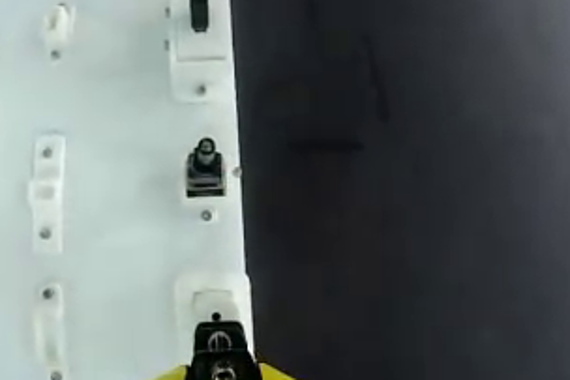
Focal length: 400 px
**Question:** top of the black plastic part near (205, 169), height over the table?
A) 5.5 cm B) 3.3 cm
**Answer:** B

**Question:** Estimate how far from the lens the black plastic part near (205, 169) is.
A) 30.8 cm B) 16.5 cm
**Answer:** B

